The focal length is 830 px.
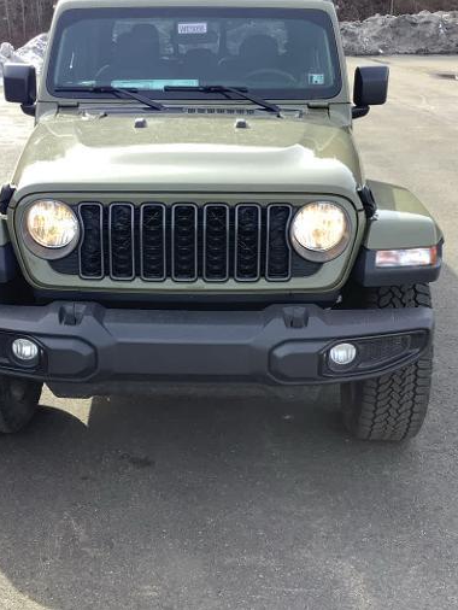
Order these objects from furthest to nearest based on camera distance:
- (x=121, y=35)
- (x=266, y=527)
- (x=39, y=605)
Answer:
(x=121, y=35)
(x=266, y=527)
(x=39, y=605)

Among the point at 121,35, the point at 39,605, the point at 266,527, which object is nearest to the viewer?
the point at 39,605

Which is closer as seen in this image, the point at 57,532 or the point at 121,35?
the point at 57,532

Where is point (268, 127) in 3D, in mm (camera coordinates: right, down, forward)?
(179, -818, 3836)

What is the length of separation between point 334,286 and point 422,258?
38 cm

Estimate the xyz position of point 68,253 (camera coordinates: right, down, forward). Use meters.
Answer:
(-0.61, -0.20, 3.14)

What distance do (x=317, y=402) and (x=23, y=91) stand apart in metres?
2.32

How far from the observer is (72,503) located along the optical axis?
329cm

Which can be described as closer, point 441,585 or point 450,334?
point 441,585

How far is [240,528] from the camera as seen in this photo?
10.4 ft

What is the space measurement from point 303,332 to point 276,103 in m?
1.75

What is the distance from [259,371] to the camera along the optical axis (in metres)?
3.03

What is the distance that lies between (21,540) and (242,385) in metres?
1.00

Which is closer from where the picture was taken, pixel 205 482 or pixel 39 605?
pixel 39 605

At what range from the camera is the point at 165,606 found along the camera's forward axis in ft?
8.89

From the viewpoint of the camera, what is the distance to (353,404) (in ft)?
12.2

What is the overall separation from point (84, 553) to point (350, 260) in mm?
1475

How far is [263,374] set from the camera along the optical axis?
3036mm

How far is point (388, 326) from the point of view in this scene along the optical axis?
124 inches

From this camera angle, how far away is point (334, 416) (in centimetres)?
408

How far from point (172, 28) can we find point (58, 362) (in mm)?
2261

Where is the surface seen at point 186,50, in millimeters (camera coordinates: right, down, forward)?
(-230, -1368, 4455)

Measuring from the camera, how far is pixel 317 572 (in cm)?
292
